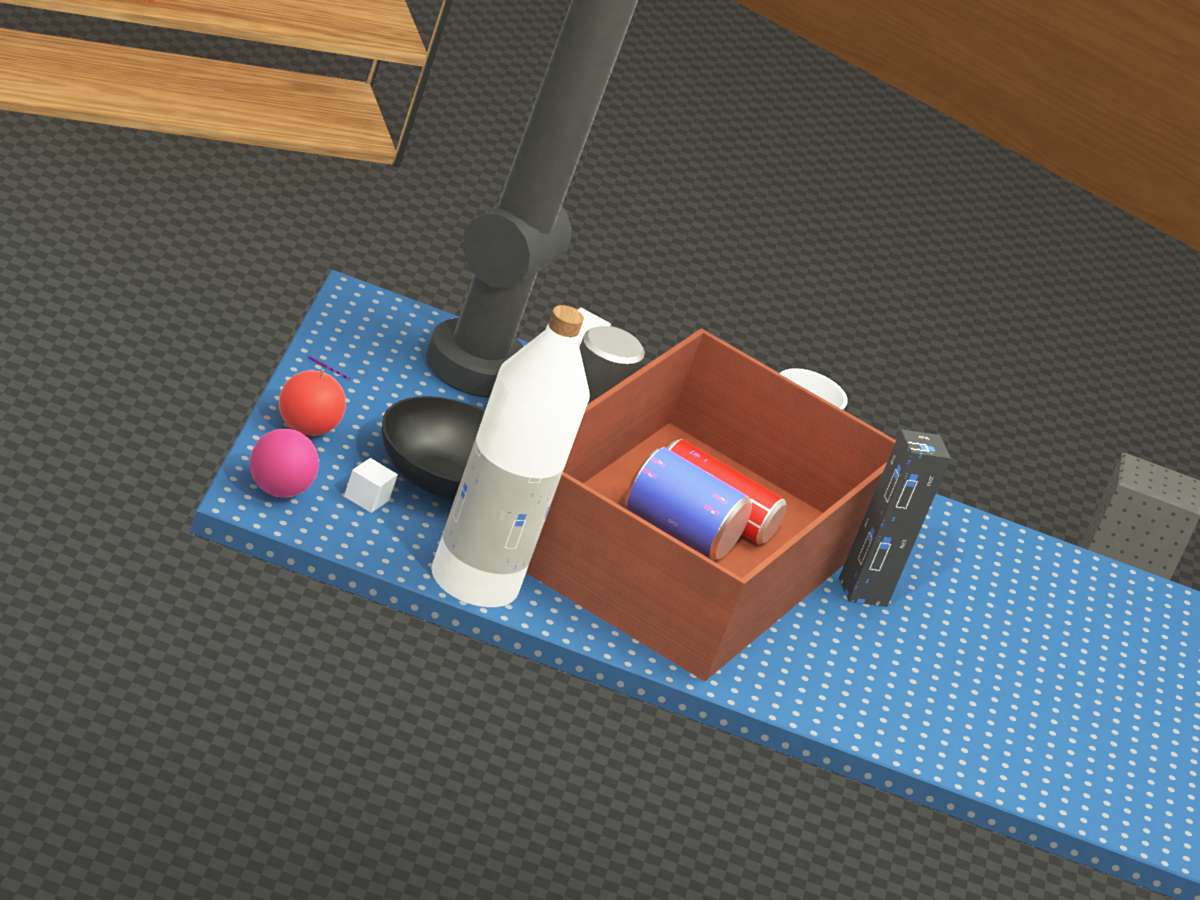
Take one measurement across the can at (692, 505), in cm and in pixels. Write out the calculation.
Real span: about 12.2 cm
Endpoints: (636, 472), (740, 534)
Apparent span = sqrt((740 - 636)^2 + (534 - 472)^2) = 121 px
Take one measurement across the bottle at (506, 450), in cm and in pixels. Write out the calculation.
Real span: about 8.8 cm
Endpoints: (475, 439), (562, 470)
Apparent span = sqrt((562 - 475)^2 + (470 - 439)^2) = 92 px
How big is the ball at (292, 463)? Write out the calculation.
Real span: about 6.5 cm
Endpoints: (250, 463), (318, 463)
Apparent span = 318 - 250 = 68 px
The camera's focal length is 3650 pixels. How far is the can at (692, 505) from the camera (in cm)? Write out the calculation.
Distance from the camera = focal length * real span / apparent span = 3650 * 12.2 / 121 = 368.0 cm
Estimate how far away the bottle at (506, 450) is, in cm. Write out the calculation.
Distance from the camera = focal length * real span / apparent span = 3650 * 8.8 / 92 = 349.1 cm
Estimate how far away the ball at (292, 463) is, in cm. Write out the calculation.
Distance from the camera = focal length * real span / apparent span = 3650 * 6.5 / 68 = 348.9 cm
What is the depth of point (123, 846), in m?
4.125
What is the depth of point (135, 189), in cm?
534.6
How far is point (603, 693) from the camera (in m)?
4.655
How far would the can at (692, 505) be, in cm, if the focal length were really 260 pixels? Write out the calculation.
Distance from the camera = focal length * real span / apparent span = 260 * 12.2 / 121 = 26.2 cm
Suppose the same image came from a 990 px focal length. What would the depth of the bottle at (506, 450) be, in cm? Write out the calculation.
Distance from the camera = focal length * real span / apparent span = 990 * 8.8 / 92 = 94.7 cm
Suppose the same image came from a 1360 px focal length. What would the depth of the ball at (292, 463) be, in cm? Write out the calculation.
Distance from the camera = focal length * real span / apparent span = 1360 * 6.5 / 68 = 130.0 cm
